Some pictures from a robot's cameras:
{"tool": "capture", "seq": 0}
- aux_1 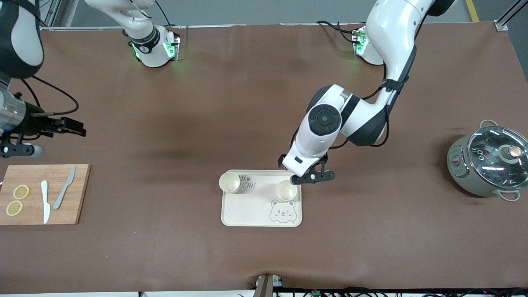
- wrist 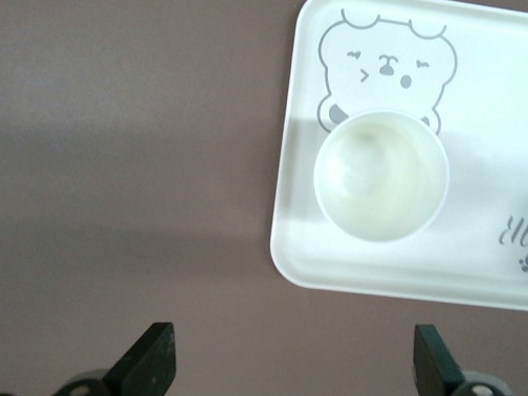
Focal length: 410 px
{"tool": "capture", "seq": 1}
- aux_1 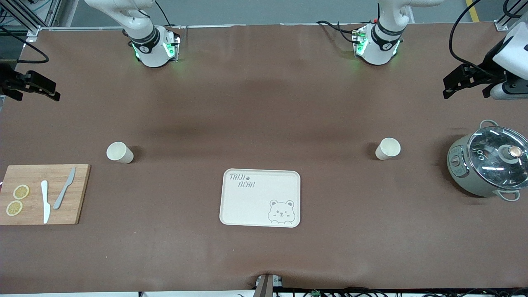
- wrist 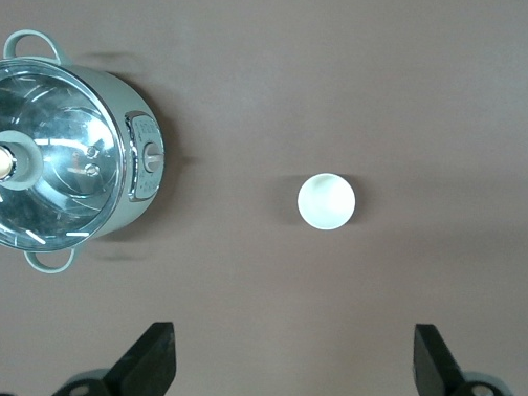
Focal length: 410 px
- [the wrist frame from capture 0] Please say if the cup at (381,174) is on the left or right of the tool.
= right
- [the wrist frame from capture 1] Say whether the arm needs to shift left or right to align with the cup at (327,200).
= right
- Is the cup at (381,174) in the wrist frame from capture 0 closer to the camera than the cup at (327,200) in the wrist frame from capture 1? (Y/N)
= Y
